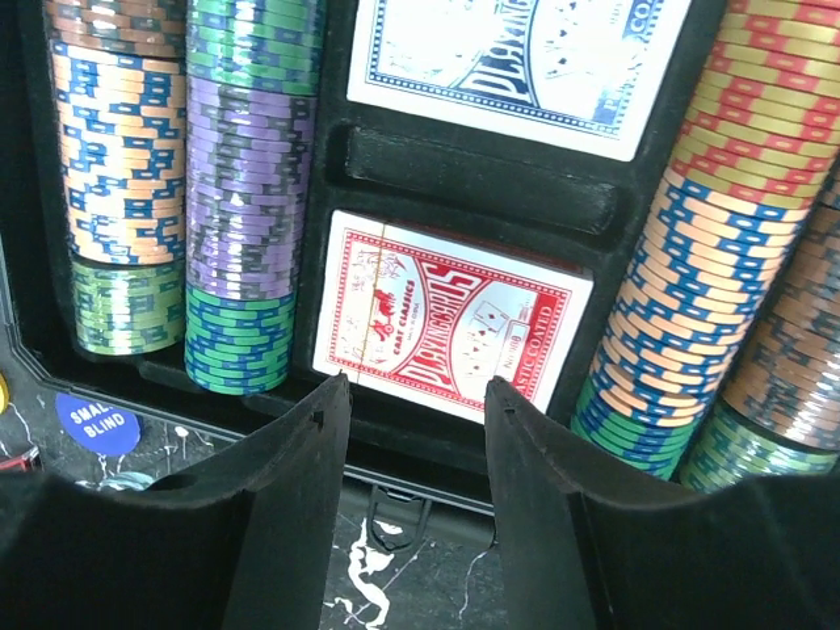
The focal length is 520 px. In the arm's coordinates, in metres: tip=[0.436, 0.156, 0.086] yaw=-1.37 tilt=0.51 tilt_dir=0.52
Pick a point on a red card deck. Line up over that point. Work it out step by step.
Red card deck: at (453, 319)
Spot straight below the gripper: (437, 332)
Error right in the image ≈ 0.005 m
Error up in the image ≈ 0.005 m
Image right, in the arm's axes = (cos(yaw), sin(yaw)) = (cos(-1.37), sin(-1.37)) = (0.199, -0.980)
Image up, in the arm's axes = (-sin(yaw), cos(yaw)) = (0.980, 0.199)
Move = error right × image right + error up × image up = 0.005 × (0.199, -0.980) + 0.005 × (0.980, 0.199) = (0.006, -0.004) m
New position = tip + move = (0.436, 0.156) + (0.006, -0.004) = (0.442, 0.152) m
Length of the move = √(0.006² + (-0.004)²) = 0.007 m
Lined up before moving (within 0.02 m)? 0.007 < 0.02, so yes
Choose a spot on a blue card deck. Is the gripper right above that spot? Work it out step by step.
Blue card deck: at (519, 54)
Spot straight below the gripper: (437, 332)
Error right in the image ≈ 0.023 m
Error up in the image ≈ 0.090 m
Image right, in the arm's axes = (cos(yaw), sin(yaw)) = (cos(-1.37), sin(-1.37)) = (0.199, -0.980)
Image up, in the arm's axes = (-sin(yaw), cos(yaw)) = (0.980, 0.199)
Move = error right × image right + error up × image up = 0.023 × (0.199, -0.980) + 0.090 × (0.980, 0.199) = (0.093, -0.005) m
New position = tip + move = (0.436, 0.156) + (0.093, -0.005) = (0.529, 0.151) m
Length of the move = √(0.093² + (-0.005)²) = 0.093 m
Lined up (within 0.02 m)? 0.093 ≥ 0.02, so no
